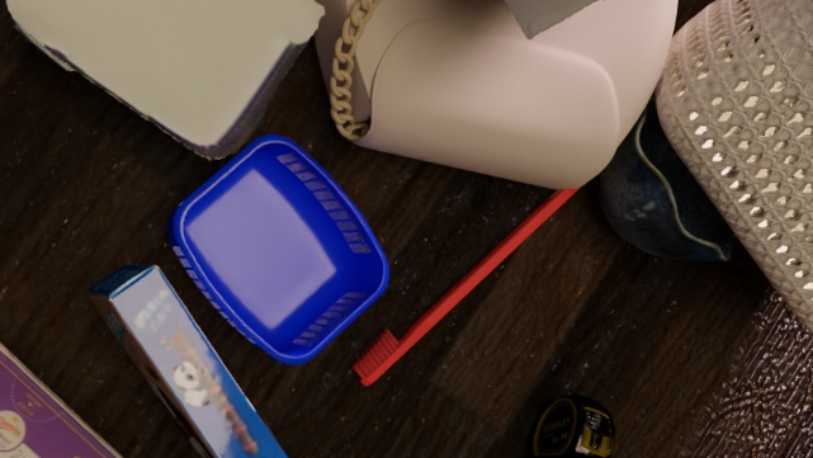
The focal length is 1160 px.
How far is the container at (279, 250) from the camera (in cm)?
67.1
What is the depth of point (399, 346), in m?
0.726
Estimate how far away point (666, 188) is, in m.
0.706
